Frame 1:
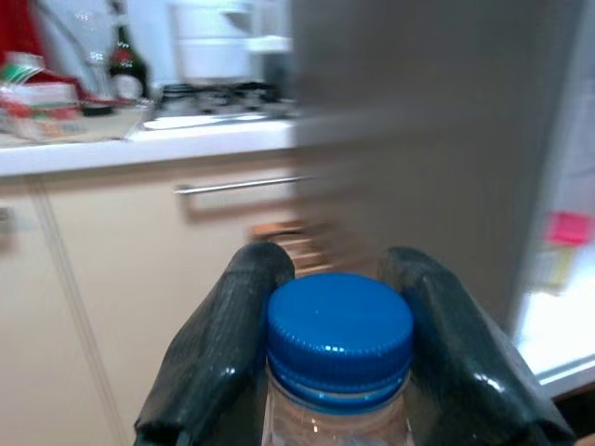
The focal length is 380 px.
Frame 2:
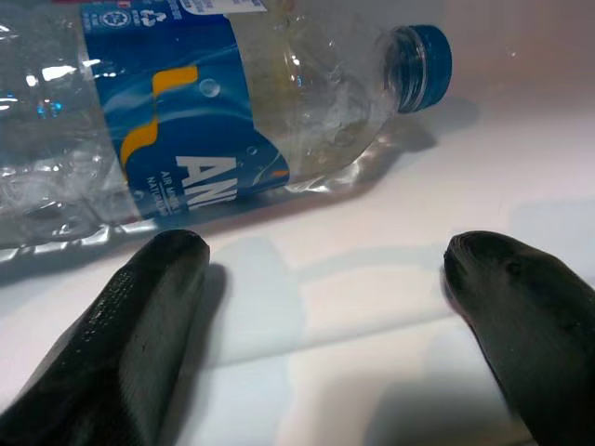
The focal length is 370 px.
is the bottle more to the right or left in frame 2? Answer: left
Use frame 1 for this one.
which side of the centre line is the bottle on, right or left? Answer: left
